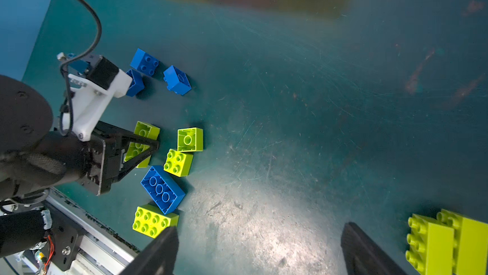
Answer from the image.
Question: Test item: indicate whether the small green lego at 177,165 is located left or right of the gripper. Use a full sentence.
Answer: With respect to the fingers, the small green lego at 177,165 is located on the left.

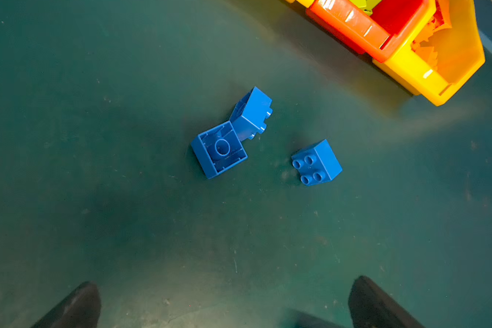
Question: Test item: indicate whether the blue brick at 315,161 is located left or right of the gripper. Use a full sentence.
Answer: With respect to the fingers, the blue brick at 315,161 is located on the right.

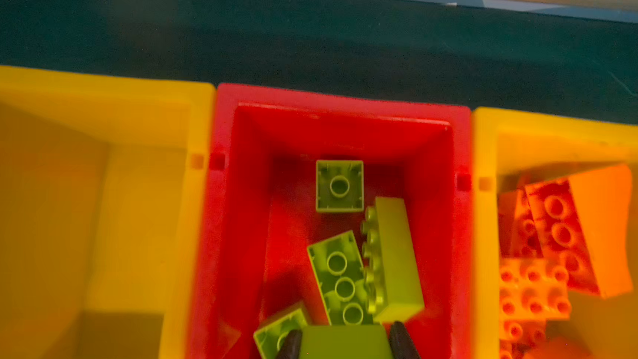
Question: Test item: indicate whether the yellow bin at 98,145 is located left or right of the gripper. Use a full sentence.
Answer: With respect to the fingers, the yellow bin at 98,145 is located on the left.

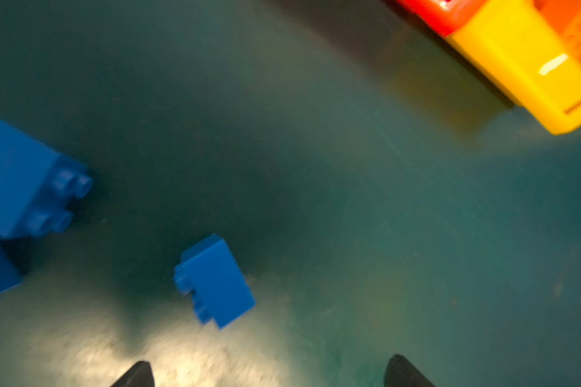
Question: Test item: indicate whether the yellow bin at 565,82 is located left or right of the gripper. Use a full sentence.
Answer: With respect to the fingers, the yellow bin at 565,82 is located on the right.

